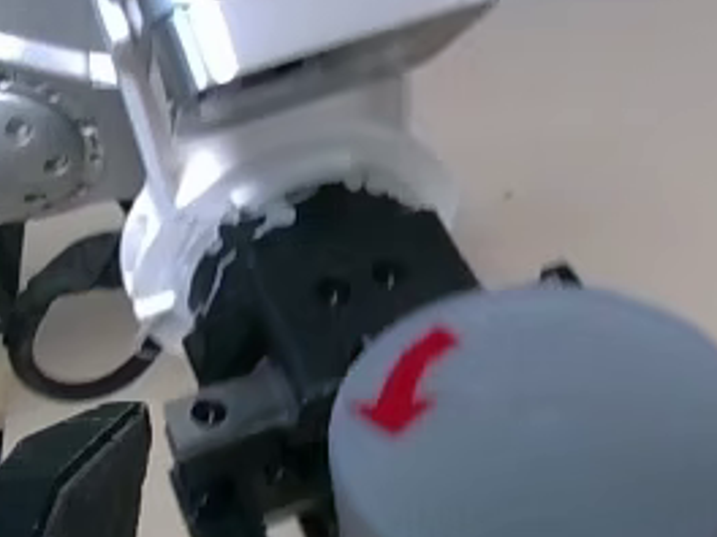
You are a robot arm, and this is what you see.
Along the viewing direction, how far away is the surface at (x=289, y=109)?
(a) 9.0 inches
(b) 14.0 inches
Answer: a
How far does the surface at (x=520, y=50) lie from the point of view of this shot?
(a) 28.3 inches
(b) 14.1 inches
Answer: a
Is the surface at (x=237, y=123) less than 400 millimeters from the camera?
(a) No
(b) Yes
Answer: b
